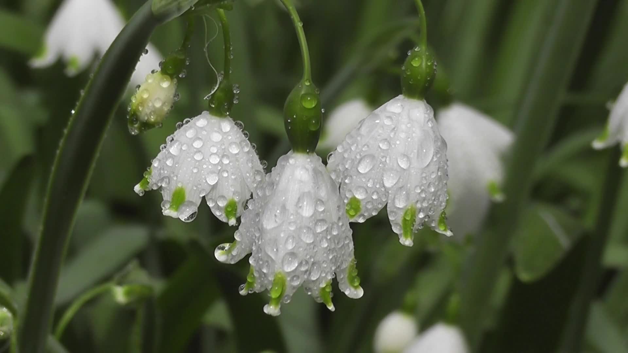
Q: Which has the larger distance to the camera, the green plant stem with droplet at pixel (224,84) or the green flower stem at pixel (593,259)?
A: green flower stem
Q: What's the distance from my viewpoint to the white petal at pixel (472,162), in centimeters? Digits only.
A: 16.1
Q: What is the depth value of the out-of-focus leaf at pixel (100,259), in centimeters? Digits only.
A: 18.8
Q: is the point at (297,264) closer than 20 cm to the camera
A: Yes.
Q: From where this photo was taken, how far away is the point at (593,241), in centimeters? Digits only.
A: 16.5
Q: Which one is closer to the lens, the point at (564,298) or the point at (300,280), in this image?
A: point at (300,280)
Q: Find the real distance, not the image one, between the white petal at pixel (472,162) and the out-of-focus leaf at pixel (100,259). Answer in centimeters. Digits only.
A: 6.7
